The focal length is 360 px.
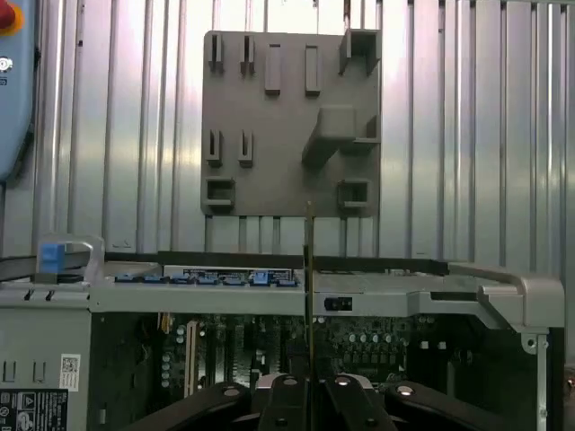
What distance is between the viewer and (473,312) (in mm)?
272

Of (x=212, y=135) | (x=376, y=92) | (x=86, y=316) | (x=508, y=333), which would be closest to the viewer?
(x=86, y=316)

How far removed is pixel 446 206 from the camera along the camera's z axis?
43.0cm

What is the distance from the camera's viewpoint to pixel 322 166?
41.8cm

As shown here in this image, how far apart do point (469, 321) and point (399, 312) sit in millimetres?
157

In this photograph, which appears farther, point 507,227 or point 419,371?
point 507,227

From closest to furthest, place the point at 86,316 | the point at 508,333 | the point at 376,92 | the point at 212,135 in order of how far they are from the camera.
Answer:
the point at 86,316 → the point at 508,333 → the point at 212,135 → the point at 376,92

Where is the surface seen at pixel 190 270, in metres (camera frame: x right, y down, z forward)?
(-0.106, 0.056, 0.397)

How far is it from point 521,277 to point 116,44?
0.48 meters

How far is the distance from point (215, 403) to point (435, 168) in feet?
1.32

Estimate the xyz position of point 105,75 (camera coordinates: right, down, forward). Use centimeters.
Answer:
(-21.2, -17.1, 41.5)

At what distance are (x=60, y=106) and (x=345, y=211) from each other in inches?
13.97

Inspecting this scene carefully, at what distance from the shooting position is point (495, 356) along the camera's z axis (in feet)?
1.04

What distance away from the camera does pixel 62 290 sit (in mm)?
244

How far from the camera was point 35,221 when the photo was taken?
1.331 ft

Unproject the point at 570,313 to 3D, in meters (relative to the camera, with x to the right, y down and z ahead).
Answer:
(0.348, 0.114, 0.429)

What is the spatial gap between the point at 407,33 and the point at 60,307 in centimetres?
46.5

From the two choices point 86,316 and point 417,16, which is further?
point 417,16

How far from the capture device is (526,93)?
44.1 centimetres

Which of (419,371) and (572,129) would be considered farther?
(572,129)

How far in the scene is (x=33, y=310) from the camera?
24.3 cm

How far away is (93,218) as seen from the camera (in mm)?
409

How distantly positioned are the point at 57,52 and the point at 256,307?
39.4 centimetres
